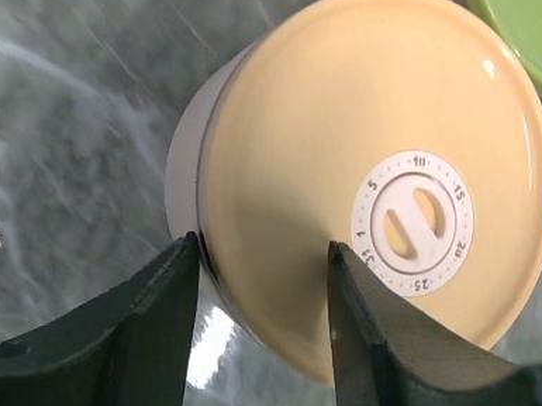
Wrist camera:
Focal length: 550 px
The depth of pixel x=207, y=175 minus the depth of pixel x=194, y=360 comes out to -75 millimetres.
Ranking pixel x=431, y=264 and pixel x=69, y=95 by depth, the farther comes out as pixel x=69, y=95.
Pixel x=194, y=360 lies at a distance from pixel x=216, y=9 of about 133 millimetres.
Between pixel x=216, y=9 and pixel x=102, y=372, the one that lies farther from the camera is pixel x=216, y=9.
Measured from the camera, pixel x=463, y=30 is 159 millimetres away.
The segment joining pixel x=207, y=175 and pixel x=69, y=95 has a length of 83 millimetres.
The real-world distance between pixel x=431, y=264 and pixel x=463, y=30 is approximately 70 millimetres.
